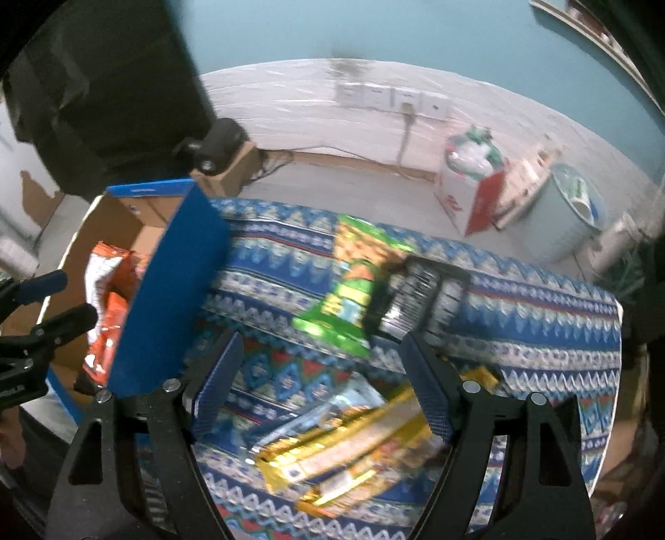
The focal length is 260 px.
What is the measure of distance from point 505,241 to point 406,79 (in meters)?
0.592

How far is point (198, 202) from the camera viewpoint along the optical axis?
261mm

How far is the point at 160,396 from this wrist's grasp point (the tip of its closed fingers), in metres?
0.085

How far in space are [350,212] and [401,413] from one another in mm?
689

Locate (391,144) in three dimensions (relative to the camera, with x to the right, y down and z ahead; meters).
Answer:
(0.234, -0.418, 0.767)

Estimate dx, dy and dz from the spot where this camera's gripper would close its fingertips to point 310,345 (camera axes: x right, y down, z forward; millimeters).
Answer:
(-13, 46, 142)

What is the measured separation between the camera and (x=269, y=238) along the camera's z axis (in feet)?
1.038

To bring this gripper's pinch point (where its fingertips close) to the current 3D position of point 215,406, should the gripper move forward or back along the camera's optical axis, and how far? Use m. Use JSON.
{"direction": "back", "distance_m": 0.054}

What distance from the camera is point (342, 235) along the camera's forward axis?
0.856 feet

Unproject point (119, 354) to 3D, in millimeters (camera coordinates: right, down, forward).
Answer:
(-183, 77, 169)

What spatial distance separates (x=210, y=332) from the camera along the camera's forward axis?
0.274m

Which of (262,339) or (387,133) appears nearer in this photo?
(262,339)

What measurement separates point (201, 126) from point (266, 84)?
30.6cm

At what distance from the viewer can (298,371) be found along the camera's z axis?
0.259 meters

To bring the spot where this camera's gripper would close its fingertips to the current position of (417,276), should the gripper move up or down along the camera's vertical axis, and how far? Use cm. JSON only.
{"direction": "up", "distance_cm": 2.8}

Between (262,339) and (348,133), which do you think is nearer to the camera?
(262,339)

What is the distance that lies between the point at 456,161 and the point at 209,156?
755mm

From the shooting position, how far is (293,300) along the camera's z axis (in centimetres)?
29.0

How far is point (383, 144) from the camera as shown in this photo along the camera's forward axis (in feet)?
2.546

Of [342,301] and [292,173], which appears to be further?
[292,173]

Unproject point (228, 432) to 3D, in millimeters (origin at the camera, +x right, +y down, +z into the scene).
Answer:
(-100, 176, 224)

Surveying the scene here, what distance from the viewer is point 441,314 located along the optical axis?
241 millimetres

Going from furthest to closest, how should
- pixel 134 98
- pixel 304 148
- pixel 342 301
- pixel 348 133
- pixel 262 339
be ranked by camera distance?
pixel 304 148 → pixel 348 133 → pixel 134 98 → pixel 262 339 → pixel 342 301

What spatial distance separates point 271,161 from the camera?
967mm

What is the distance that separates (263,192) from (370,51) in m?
0.613

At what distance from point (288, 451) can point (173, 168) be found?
0.922 m

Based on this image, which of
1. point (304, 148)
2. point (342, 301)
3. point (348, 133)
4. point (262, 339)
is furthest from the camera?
point (304, 148)
